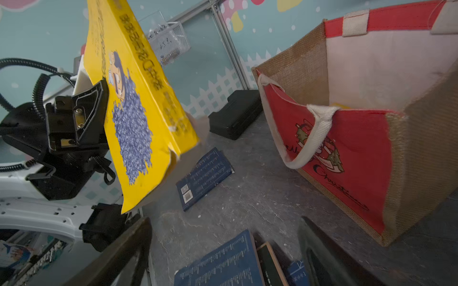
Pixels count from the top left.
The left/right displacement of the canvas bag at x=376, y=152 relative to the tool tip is 6.0 inches to the right.
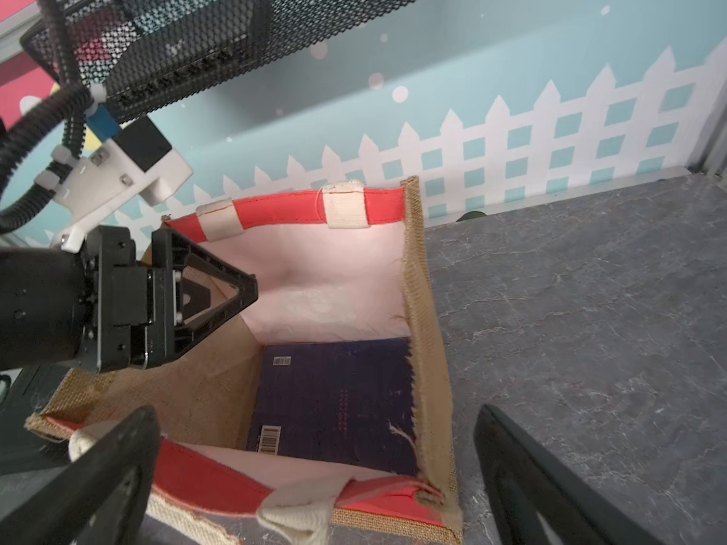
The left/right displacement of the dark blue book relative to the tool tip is 0.6 inches to the right.
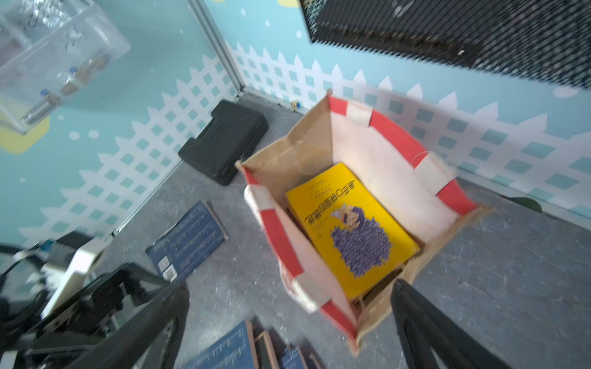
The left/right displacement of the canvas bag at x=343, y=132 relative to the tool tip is 3.6 inches to the right.
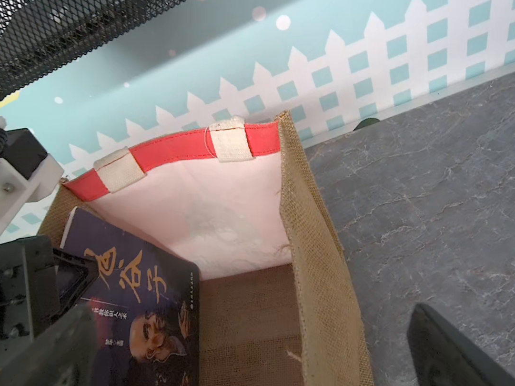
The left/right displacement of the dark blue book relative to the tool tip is 4.6 inches to the left.
